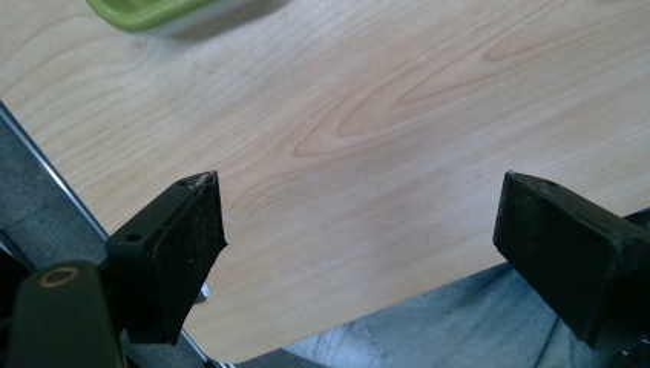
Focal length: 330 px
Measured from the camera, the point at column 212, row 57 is 18.7 centimetres away.
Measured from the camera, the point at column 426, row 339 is 30.1 centimetres away.
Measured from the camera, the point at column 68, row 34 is 18.7 centimetres away.
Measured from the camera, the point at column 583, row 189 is 19.8 centimetres away.
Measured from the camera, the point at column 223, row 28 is 18.1 centimetres away.
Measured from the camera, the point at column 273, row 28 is 18.0 centimetres away.
